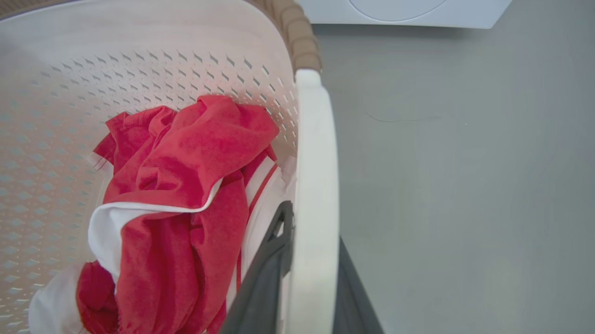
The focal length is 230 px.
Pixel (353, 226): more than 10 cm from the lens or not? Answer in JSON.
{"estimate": true}
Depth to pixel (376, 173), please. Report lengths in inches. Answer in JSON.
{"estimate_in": 8.8}
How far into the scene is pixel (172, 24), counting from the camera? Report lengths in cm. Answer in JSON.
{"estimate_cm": 12.3}
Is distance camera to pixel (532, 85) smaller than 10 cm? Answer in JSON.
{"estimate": false}
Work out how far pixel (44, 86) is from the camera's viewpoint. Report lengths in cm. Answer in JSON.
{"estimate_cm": 16.5}
